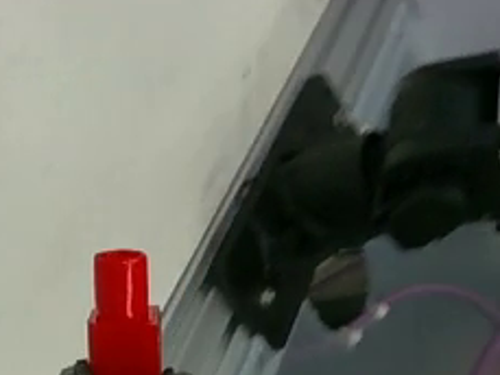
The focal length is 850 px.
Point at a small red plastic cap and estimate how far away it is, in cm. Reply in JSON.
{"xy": [125, 323], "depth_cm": 13.9}
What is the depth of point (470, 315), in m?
0.745
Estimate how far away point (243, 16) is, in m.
0.544
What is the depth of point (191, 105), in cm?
48.7
